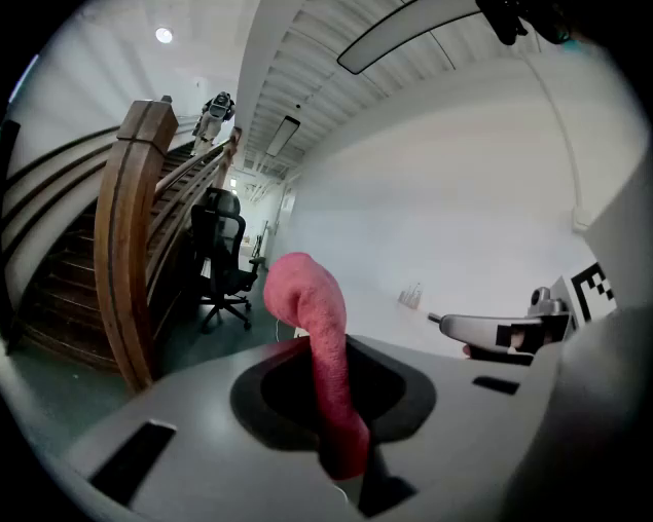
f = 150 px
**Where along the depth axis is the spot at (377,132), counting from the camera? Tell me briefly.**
Close to 113.8 centimetres.

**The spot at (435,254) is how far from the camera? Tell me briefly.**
The camera is 69.1 centimetres from the spot at (435,254).

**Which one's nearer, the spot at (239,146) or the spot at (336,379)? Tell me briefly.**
The spot at (336,379), I think.

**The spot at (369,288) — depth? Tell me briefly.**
It's 100.7 centimetres away.

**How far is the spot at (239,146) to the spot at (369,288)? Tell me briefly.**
Close to 340.1 centimetres.

